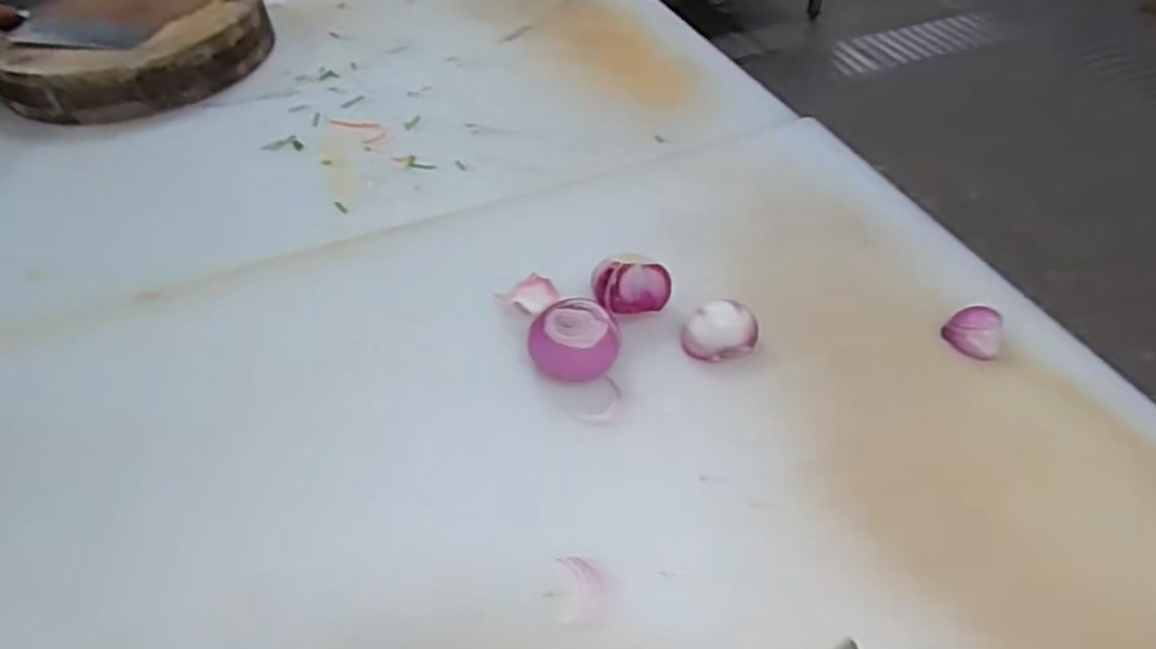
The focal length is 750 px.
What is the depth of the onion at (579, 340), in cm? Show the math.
Endpoints: (527, 340), (620, 340)
Actual size ~ 8.7 cm
Size in pixels = 620 - 527 = 93 px
Distance from the camera = focal length * actual size / size in pixels = 750 * 8.7 / 93 = 70.2 cm
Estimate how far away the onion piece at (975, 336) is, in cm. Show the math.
Endpoints: (940, 332), (1001, 332)
Actual size ~ 5.7 cm
Size in pixels = 1001 - 940 = 61 px
Distance from the camera = focal length * actual size / size in pixels = 750 * 5.7 / 61 = 70.1 cm
